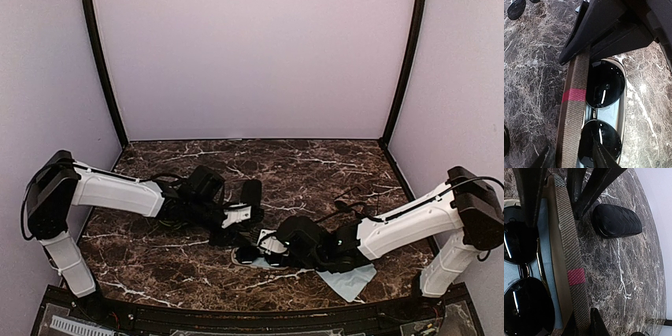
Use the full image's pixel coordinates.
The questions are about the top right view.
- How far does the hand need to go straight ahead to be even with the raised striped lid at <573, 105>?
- ~1.0 cm
